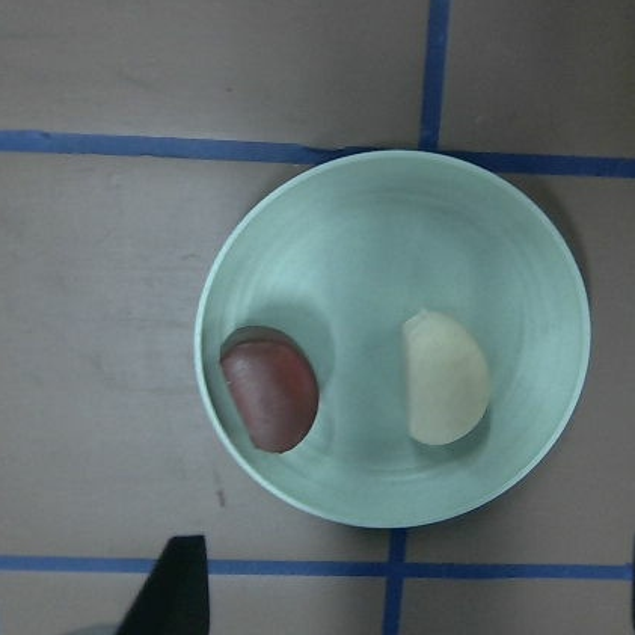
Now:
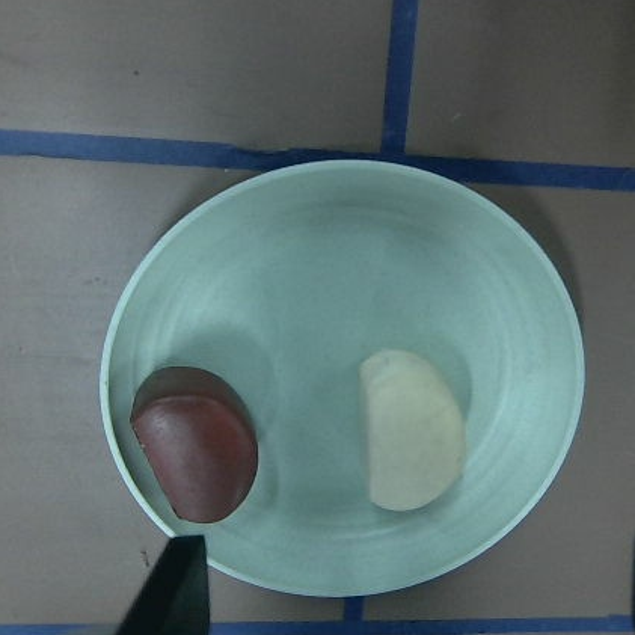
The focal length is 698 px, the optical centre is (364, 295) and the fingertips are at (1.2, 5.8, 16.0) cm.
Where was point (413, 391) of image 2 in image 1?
[445, 338]
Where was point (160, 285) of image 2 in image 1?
[243, 257]
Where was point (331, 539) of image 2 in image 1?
[378, 481]
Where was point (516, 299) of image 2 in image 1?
[532, 268]
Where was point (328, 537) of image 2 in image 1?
[375, 479]
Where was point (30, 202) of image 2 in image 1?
[144, 193]
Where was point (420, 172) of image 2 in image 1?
[449, 159]
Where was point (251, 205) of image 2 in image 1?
[314, 191]
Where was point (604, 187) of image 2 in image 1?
[603, 175]
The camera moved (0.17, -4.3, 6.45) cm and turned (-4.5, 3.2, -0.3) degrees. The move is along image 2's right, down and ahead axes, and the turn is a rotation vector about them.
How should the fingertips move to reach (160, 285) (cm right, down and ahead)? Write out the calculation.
Same point in image 1: (243, 257)
Lens distortion: small
Corrected for the turn = (243, 257) rotated by (4.5, -3.2, 0.3) degrees = (202, 200)
Parallax in y = 200 - 285 = -85 px
Pixels from centre = 200 - 295 = -95 px
Depth = (focal length * move down - pixels from centre * move ahead) / parallax = (698 * (-4.3) - (-95) * 6.45) / (-85) = (-3001.4 - (-612.75)) / (-85) = -2388.65 / (-85) = 28.1 cm
Right of the camera = (x - centre x) * depth / focal length = (160 - 364) * 28.1 / 698 = -8.2 cm
Down from the camera = (y - centre y) * depth / focal length = (285 - 295) * 28.1 / 698 = -0.4 cm
From the fingertips = (right, down, depth) - fingertips = (-8.2, -0.4, 28.1) - (1.2, 5.8, 16.0) = (-9.4, -6.2, 12.1) cm
Would the fingertips close on that exact spot? no
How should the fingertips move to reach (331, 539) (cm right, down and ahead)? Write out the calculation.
Same point in image 1: (378, 481)
Lens distortion: small
Corrected for the turn = (378, 481) rotated by (4.5, -3.2, 0.3) degrees = (338, 423)
Parallax in y = 423 - 539 = -116 px
Pixels from centre = 423 - 295 = 128 px
Depth = (focal length * move down - pixels from centre * move ahead) / parallax = (698 * (-4.3) - 128 * 6.45) / (-116) = (-3001.4 - 825.6) / (-116) = -3827 / (-116) = 33.0 cm
Right of the camera = (x - centre x) * depth / focal length = (331 - 364) * 33.0 / 698 = -1.6 cm
Down from the camera = (y - centre y) * depth / focal length = (539 - 295) * 33.0 / 698 = 11.5 cm
From the fingertips = (right, down, depth) - fingertips = (-1.6, 11.5, 33.0) - (1.2, 5.8, 16.0) = (-2.8, 5.7, 17.0) cm
Would the fingertips close on that exact spot? no
